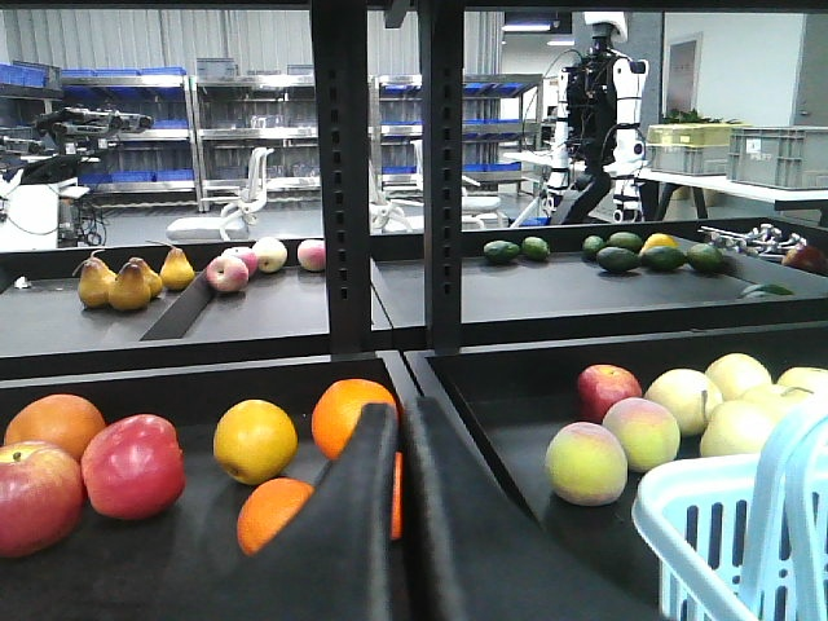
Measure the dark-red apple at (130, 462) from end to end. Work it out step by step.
Real size ≈ 9.0 cm
Edges: (118, 421), (148, 516)
Size in the image = sqrt((148 - 118)^2 + (516 - 421)^2) = 100 px
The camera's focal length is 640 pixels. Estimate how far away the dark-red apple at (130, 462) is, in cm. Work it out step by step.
Depth = focal length * real size / size in the image = 640 * 9.0 / 100 = 57.6 cm
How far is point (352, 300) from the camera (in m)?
0.821
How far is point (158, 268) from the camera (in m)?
1.482
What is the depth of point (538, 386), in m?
0.855
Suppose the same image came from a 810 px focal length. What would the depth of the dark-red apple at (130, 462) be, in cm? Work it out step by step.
Depth = focal length * real size / size in the image = 810 * 9.0 / 100 = 72.9 cm
